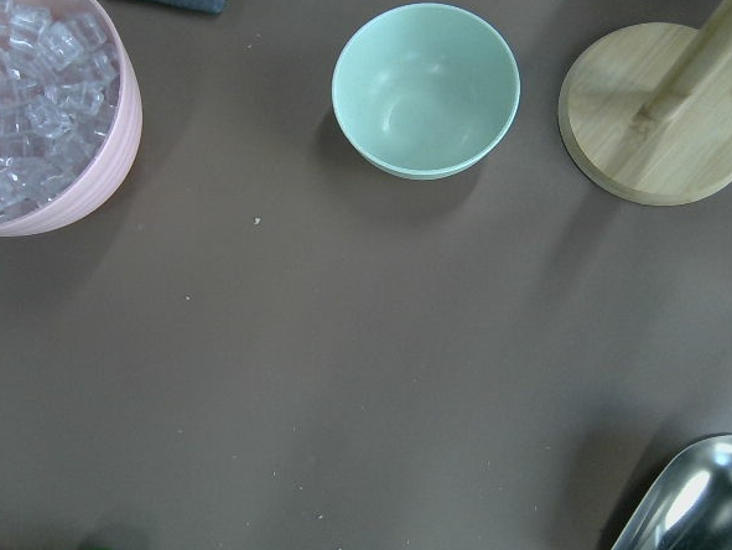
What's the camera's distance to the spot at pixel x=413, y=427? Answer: 16.6 in.
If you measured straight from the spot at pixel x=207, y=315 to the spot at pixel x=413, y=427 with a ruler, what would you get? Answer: 7.1 in.
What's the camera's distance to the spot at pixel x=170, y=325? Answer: 17.7 in.
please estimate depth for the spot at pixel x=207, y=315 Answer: 17.7 in.
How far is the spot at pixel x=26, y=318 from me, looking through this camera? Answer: 18.1 in.
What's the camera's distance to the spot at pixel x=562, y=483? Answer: 15.9 in.
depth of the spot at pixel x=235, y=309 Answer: 17.7 in.
